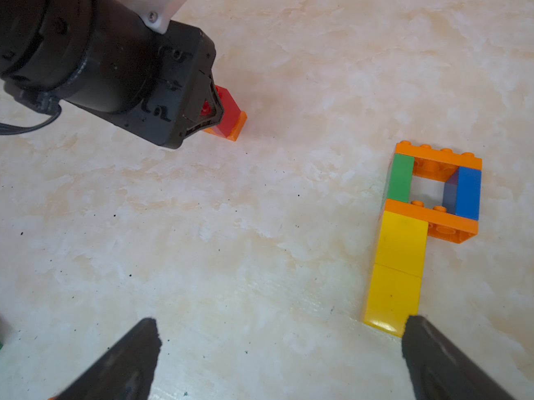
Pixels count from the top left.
Input: how much distance between gripper fingers and the long orange lego brick at (436,165)
(1) 11.8 cm
(2) 7.2 cm
(3) 19.6 cm
Output: 3
Input: The gripper must shift which way to line up with the blue brick at (463,185), left or right?
(1) right
(2) left
Output: 1
Input: how much further does the gripper need to advance to be level with the blue brick at (463,185)
(1) 19.8 cm
(2) 12.5 cm
Output: 2
Input: I need to line up with the green brick at (400,170). How far sideways?
(1) left: 9.9 cm
(2) right: 9.9 cm
Output: 2
